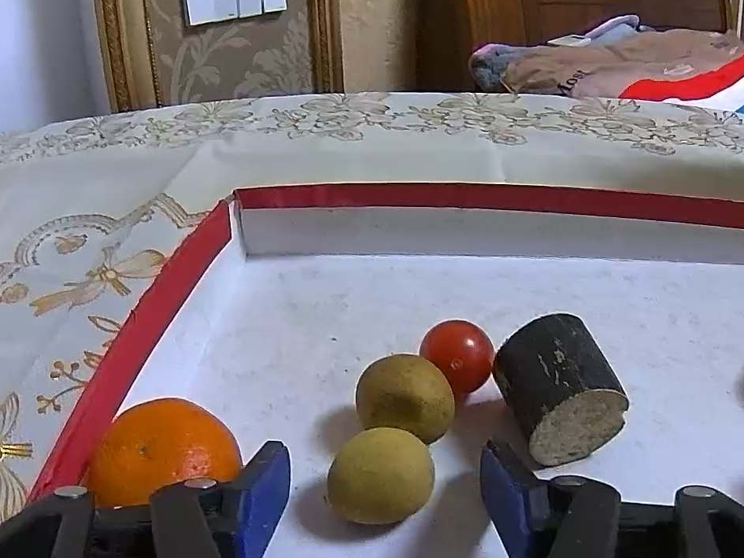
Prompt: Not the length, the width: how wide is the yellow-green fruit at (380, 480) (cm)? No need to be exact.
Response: 3

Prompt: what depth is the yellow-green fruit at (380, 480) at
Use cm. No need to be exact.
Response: 15

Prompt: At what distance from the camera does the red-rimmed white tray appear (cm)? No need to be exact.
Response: 24

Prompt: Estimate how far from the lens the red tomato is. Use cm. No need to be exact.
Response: 19

